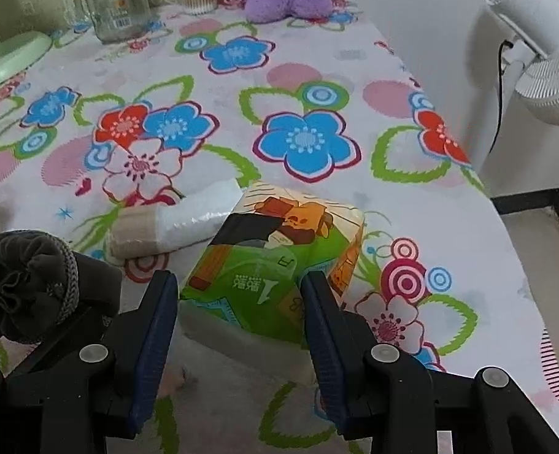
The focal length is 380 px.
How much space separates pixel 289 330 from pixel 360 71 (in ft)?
1.023

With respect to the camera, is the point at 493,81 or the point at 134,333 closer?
the point at 134,333

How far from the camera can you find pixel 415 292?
204 millimetres

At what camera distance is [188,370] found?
0.181 metres

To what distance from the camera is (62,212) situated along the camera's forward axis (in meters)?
0.251

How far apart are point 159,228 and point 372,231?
0.131 meters

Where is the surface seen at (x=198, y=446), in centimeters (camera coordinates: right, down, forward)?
(-3.5, 10.6, 15.7)

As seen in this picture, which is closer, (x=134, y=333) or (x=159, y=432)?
(x=134, y=333)

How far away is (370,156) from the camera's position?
0.899 feet

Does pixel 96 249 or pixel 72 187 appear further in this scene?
pixel 72 187

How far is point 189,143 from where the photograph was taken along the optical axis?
29.2cm

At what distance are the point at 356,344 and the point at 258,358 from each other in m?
0.044

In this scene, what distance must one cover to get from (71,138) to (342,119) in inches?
9.76

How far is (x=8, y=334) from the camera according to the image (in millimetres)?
97

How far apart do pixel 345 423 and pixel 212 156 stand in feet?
0.786

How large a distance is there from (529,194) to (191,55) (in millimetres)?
1177

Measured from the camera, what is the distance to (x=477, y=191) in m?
0.248

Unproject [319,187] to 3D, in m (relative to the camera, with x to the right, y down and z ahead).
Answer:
(0.027, -0.027, 0.257)

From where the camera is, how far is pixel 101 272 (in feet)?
0.435

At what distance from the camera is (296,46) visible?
0.392 meters

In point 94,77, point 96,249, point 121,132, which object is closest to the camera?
point 96,249

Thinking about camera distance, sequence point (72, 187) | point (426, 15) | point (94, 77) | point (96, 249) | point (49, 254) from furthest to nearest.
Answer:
point (426, 15)
point (94, 77)
point (72, 187)
point (96, 249)
point (49, 254)

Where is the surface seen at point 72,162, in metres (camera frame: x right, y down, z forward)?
(-0.177, -0.053, 0.286)
